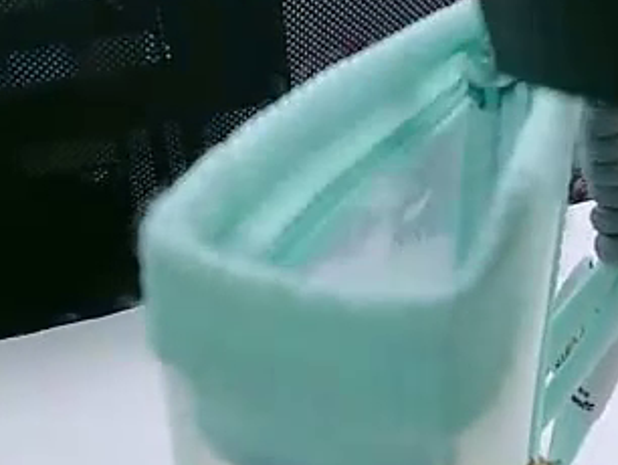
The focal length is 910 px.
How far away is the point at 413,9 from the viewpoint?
58.6cm

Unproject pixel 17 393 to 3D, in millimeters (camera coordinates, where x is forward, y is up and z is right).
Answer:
(425, -76, -138)

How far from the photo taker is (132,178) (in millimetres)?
575

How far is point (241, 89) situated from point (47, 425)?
24.8cm

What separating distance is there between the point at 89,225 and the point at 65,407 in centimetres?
19.9

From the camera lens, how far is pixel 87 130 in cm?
54.8

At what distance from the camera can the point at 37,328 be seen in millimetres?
632

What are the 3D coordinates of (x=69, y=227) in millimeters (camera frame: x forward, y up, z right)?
(589, 3, -154)

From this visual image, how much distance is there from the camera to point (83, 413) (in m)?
0.407

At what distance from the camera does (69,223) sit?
587mm

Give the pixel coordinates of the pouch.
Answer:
[338,352]

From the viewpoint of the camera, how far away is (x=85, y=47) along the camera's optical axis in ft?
1.666

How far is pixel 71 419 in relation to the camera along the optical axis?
0.405 m
